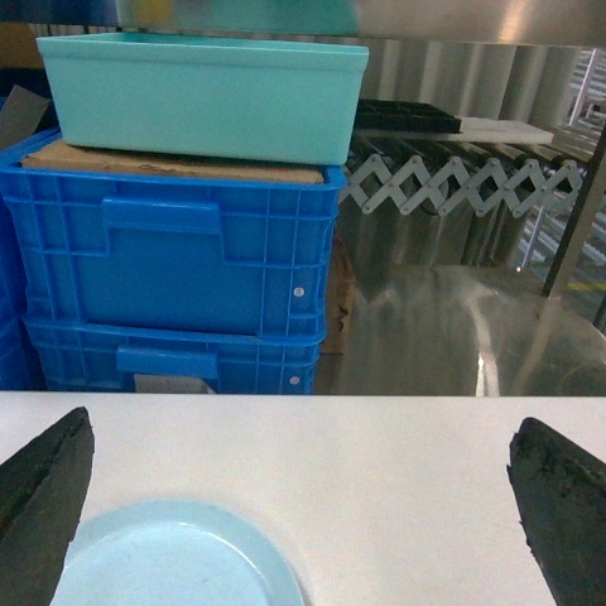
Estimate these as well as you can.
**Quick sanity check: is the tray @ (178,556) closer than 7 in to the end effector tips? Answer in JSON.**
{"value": false}

